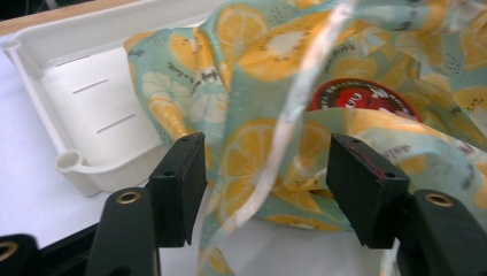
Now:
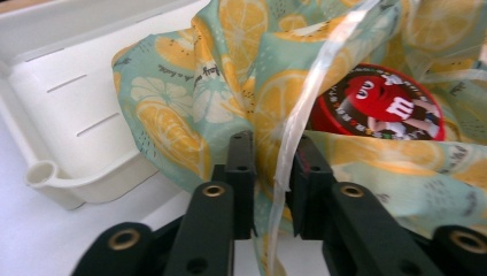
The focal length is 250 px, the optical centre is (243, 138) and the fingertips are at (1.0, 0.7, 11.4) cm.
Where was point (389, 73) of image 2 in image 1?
[377, 87]
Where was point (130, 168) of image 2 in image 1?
[143, 162]
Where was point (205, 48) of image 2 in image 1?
[205, 56]
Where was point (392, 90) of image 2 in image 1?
[378, 102]
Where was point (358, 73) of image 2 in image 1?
[350, 86]
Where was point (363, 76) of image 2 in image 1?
[353, 89]
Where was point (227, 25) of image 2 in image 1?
[228, 38]
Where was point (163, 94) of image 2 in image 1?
[169, 91]
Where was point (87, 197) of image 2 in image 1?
[104, 185]
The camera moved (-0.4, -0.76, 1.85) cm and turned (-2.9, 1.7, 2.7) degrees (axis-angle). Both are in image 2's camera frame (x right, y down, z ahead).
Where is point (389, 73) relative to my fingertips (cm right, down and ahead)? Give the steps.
Match in image 1: (377, 87)
Lens distortion: small
With the camera's turn undone = (377, 87) rotated by (2.9, -1.7, -2.7) degrees = (366, 68)
Parallax in x = 366 - 389 = -23 px
Pixels from centre = 366 - 243 = 123 px
Depth = (focal length × move right - pixels from centre × move ahead) / parallax = (250 × (-0.4) - 123 × 1.85) / (-23) = (-100 - 227.55) / (-23) = -327.55 / (-23) = 14.2 cm
Right of the camera = (x - centre x) × depth / focal length = (389 - 243) × 14.2 / 250 = 8.3 cm
Down from the camera = (y - centre y) × depth / focal length = (73 - 138) × 14.2 / 250 = -3.7 cm
Offset = (right, down, depth) - fingertips = (8.3, -3.7, 14.2) - (1.0, 0.7, 11.4) = (7.3, -4.4, 2.8) cm
Is that point where the fingertips would close? no
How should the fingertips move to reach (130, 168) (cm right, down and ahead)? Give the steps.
Match in image 1: (143, 162)
Lens distortion: small
With the camera's turn undone = (143, 162) rotated by (2.9, -1.7, -2.7) degrees = (136, 154)
Parallax in y = 154 - 168 = -14 px
Pixels from centre = 154 - 138 = 16 px
Depth = (focal length × move down - pixels from centre × move ahead) / parallax = (250 × (-0.76) - 16 × 1.85) / (-14) = (-190 - 29.6) / (-14) = -219.6 / (-14) = 15.7 cm
Right of the camera = (x - centre x) × depth / focal length = (130 - 243) × 15.7 / 250 = -7.1 cm
Down from the camera = (y - centre y) × depth / focal length = (168 - 138) × 15.7 / 250 = 1.9 cm
Offset = (right, down, depth) - fingertips = (-7.1, 1.9, 15.7) - (1.0, 0.7, 11.4) = (-8.1, 1.2, 4.3) cm
Is that point where the fingertips would close? no
